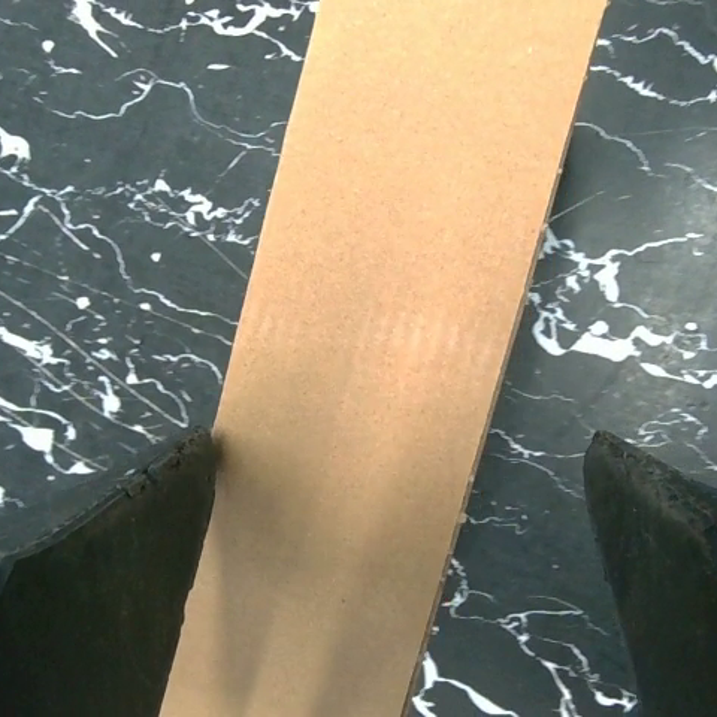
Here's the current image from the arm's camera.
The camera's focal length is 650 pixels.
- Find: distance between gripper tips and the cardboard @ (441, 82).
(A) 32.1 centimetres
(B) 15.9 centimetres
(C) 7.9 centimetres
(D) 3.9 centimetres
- C
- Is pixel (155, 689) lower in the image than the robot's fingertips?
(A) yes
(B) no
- A
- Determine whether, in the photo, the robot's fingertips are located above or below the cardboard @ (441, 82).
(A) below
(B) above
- A
